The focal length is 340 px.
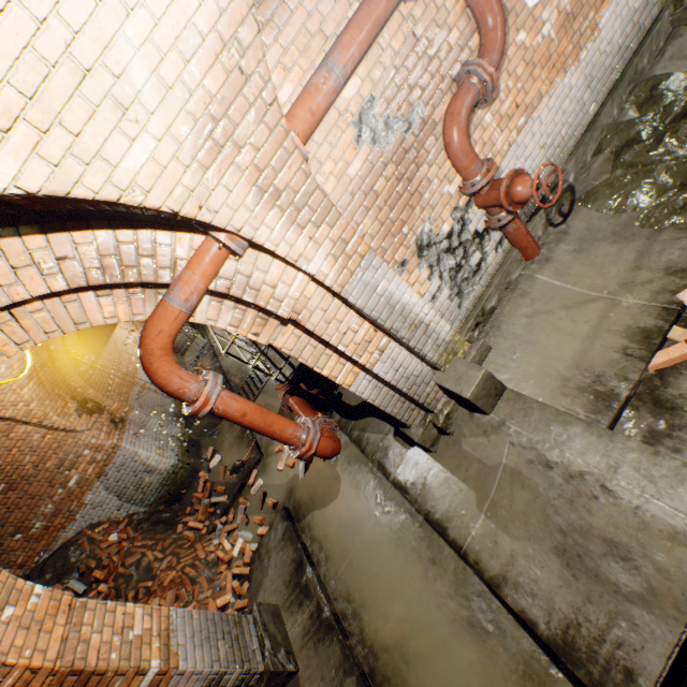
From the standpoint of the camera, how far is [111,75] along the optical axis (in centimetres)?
148

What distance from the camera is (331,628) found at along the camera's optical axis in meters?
4.05

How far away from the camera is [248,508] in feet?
22.4

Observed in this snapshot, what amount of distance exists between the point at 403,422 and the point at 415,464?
22.9 inches

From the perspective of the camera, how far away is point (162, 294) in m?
2.48

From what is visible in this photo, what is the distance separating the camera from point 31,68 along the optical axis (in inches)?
49.9

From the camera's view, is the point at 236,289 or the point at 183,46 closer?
the point at 183,46

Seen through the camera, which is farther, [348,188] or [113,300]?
[348,188]

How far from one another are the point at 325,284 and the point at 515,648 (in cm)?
354

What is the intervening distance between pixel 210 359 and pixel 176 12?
1342cm

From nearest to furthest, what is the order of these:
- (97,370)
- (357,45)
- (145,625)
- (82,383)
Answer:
1. (357,45)
2. (145,625)
3. (82,383)
4. (97,370)

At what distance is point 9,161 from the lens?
1353 mm

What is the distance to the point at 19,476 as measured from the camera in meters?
6.50

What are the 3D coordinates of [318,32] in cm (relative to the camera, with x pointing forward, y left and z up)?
(249, 18, 226)

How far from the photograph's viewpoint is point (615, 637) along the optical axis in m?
2.39

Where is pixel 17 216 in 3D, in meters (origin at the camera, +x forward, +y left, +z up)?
(2.03, 1.92, 0.75)

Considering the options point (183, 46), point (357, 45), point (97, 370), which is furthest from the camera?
point (97, 370)

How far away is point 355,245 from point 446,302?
1376 mm

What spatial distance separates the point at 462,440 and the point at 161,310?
3231mm

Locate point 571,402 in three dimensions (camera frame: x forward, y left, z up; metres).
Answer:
(3.17, -2.11, -0.54)

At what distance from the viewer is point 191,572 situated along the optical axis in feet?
20.5

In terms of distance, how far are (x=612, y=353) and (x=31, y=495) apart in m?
9.78

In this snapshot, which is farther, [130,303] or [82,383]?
[82,383]
